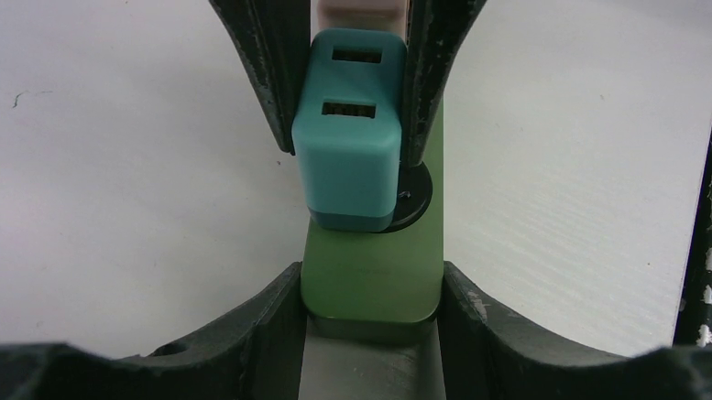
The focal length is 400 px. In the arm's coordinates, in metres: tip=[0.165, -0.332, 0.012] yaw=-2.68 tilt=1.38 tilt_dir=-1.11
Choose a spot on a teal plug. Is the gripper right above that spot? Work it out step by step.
Teal plug: pixel (347, 132)
Going straight down, the gripper lands at: (374, 270)
Error right in the picture ≈ -0.005 m
Error up in the picture ≈ 0.005 m
Picture right, in the arm's axes = (cos(yaw), sin(yaw)) = (cos(-2.68), sin(-2.68)) = (-0.895, -0.445)
Picture up, in the arm's axes = (-sin(yaw), cos(yaw)) = (0.445, -0.895)
Move = error right × picture right + error up × picture up = -0.005 × (-0.895, -0.445) + 0.005 × (0.445, -0.895) = (0.007, -0.002) m
Goal = tip + move = (0.165, -0.332) + (0.007, -0.002) = (0.172, -0.334) m
Length of the move = √(0.007² + (-0.002)²) = 0.007 m
Lined up (within 0.02 m)? 0.007 < 0.02, so yes
